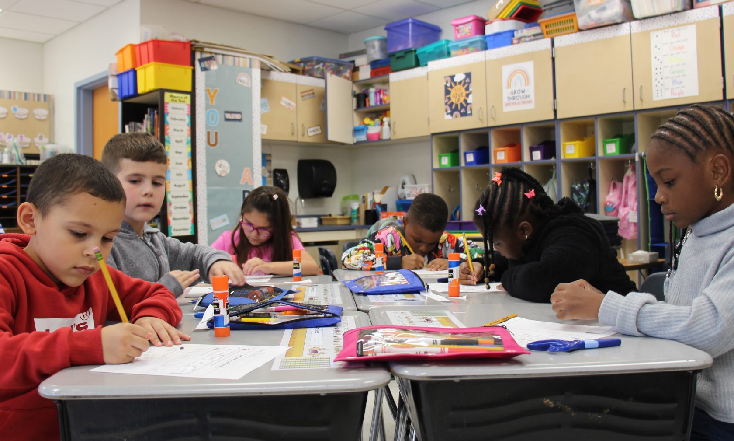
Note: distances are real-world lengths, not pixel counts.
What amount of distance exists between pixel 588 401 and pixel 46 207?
107 cm

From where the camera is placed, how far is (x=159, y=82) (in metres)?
4.45

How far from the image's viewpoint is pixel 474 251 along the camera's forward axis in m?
2.65

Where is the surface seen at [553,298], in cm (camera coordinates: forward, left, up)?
(137, -43, -18)

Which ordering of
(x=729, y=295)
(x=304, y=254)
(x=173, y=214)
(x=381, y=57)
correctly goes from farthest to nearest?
(x=381, y=57)
(x=173, y=214)
(x=304, y=254)
(x=729, y=295)

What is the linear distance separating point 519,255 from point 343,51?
5.25m

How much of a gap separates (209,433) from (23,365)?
0.32 m

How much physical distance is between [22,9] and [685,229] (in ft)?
20.2

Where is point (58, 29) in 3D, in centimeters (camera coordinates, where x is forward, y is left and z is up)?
(629, 325, 201)

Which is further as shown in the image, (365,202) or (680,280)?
(365,202)

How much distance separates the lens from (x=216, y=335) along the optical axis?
1.28 metres

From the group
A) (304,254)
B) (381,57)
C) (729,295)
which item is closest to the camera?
(729,295)

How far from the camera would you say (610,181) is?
4.46 m

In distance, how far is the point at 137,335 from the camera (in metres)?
1.06

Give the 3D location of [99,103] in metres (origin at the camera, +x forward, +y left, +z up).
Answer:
(6.07, 2.71, 1.19)

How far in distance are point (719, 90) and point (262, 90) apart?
3677 mm

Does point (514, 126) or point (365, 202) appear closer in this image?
point (514, 126)

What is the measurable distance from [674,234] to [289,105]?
444 cm

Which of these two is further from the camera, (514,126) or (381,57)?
(381,57)

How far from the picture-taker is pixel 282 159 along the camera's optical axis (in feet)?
20.1

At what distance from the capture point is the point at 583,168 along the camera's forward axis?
4746 millimetres

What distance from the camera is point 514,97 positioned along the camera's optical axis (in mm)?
4714

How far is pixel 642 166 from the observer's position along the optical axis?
4132 millimetres
